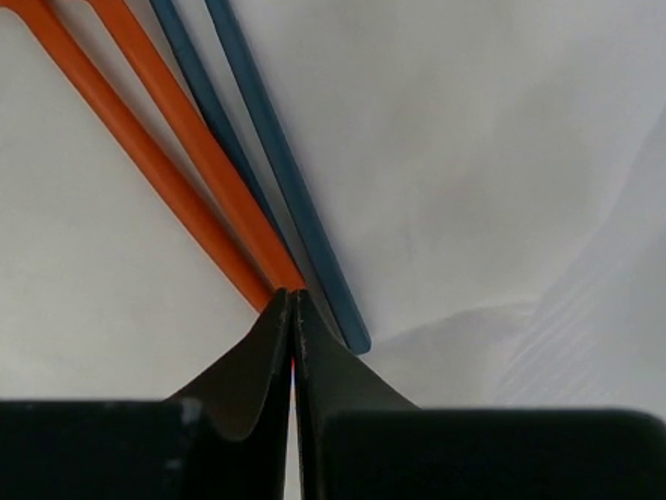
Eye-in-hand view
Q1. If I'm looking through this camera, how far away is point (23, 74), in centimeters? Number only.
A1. 15.4

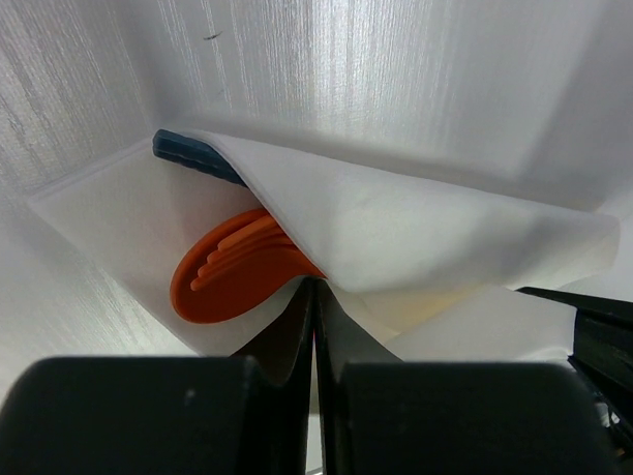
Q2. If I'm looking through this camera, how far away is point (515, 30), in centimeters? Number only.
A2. 10.2

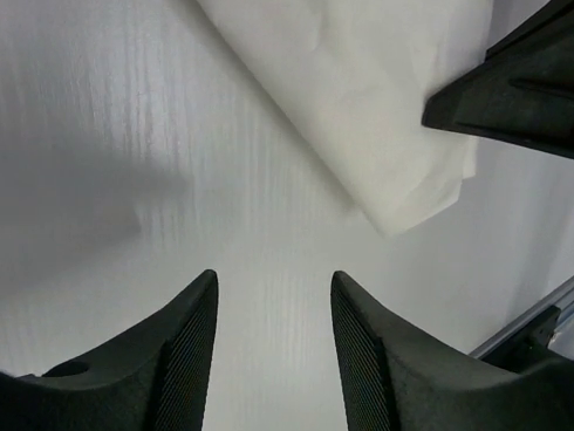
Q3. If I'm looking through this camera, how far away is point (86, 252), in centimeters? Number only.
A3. 14.8

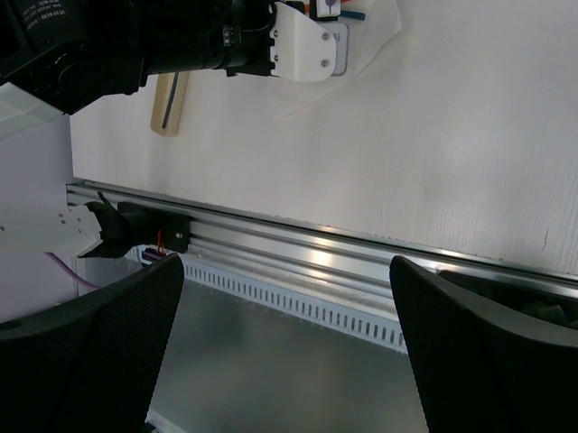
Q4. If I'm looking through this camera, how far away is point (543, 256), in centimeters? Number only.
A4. 35.3

